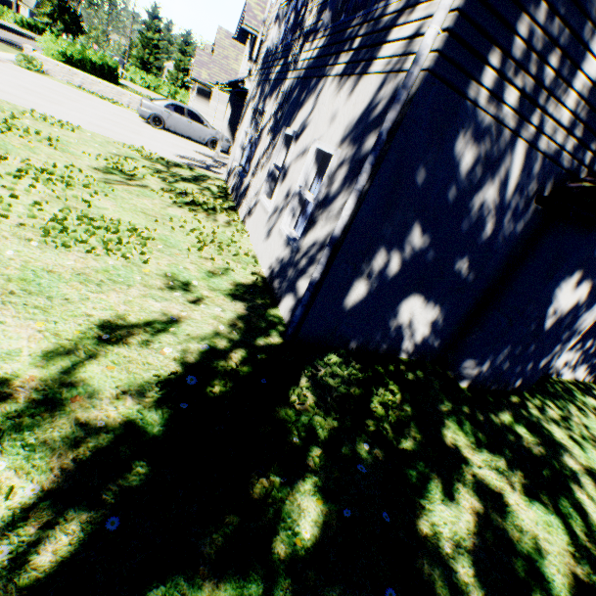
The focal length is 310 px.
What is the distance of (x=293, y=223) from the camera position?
19.0 ft

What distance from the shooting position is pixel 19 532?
182 centimetres

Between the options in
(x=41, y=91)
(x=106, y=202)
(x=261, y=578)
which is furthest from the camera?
(x=41, y=91)

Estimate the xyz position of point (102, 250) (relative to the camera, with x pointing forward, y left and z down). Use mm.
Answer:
(4645, 2886, -710)

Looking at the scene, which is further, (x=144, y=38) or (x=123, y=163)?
(x=144, y=38)

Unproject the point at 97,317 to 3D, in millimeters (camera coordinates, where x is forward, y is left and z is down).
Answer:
(3464, 2199, 213)

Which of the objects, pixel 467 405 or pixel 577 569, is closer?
pixel 577 569

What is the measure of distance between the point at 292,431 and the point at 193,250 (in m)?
3.96

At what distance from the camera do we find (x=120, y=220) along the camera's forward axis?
5.65 metres

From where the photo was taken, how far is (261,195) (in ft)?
23.9

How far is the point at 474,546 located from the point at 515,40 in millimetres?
4930

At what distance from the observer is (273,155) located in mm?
6934

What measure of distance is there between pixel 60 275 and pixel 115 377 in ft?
5.88

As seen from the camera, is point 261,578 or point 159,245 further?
point 159,245

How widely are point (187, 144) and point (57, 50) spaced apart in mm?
10497

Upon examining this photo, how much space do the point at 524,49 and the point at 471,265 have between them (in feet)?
8.55

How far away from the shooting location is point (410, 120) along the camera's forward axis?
3.26 metres

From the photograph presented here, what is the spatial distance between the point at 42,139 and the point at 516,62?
9.81 m

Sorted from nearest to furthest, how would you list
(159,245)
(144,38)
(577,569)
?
1. (577,569)
2. (159,245)
3. (144,38)

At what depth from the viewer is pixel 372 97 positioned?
151 inches

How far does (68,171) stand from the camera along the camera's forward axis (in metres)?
6.71

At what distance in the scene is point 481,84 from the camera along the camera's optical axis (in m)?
3.27

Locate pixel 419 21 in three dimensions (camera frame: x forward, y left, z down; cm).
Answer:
(329, -130, -296)
